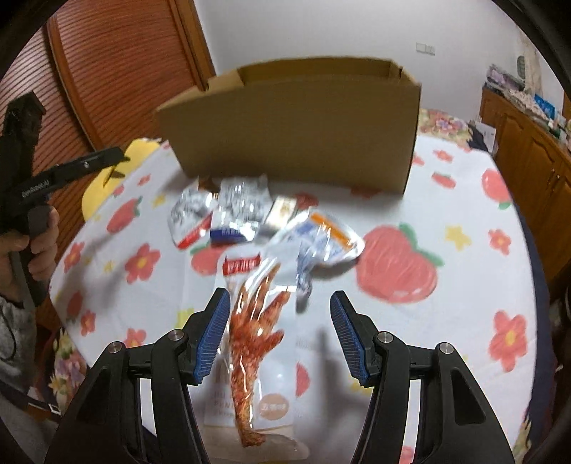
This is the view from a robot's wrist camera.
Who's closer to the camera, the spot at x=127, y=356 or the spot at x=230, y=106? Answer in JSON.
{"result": "spot at x=127, y=356"}
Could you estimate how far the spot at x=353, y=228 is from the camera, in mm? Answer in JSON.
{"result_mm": 196}
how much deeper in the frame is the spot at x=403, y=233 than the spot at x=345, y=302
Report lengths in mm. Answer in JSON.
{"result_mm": 84}
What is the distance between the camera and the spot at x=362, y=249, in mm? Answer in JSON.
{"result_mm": 165}
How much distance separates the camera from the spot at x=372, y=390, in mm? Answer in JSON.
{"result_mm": 108}
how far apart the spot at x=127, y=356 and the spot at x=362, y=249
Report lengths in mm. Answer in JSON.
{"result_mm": 167}
